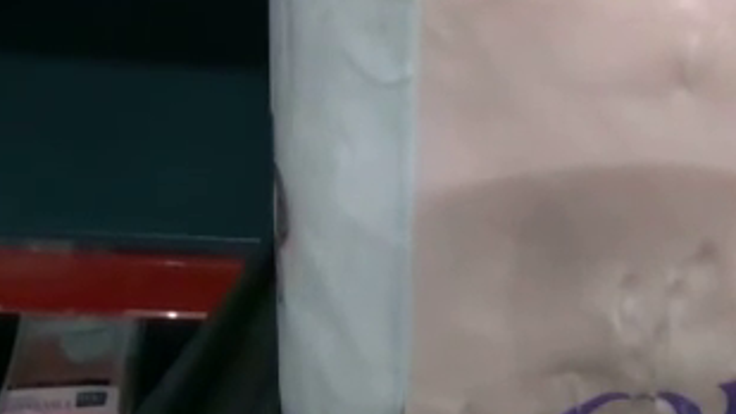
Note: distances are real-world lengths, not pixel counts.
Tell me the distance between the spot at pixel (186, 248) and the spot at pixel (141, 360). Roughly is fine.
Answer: 460 millimetres
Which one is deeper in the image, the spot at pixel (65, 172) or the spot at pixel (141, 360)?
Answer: the spot at pixel (141, 360)
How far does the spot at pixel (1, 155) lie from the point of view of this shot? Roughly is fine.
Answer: 472 millimetres
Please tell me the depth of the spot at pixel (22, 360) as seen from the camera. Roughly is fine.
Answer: 829 millimetres
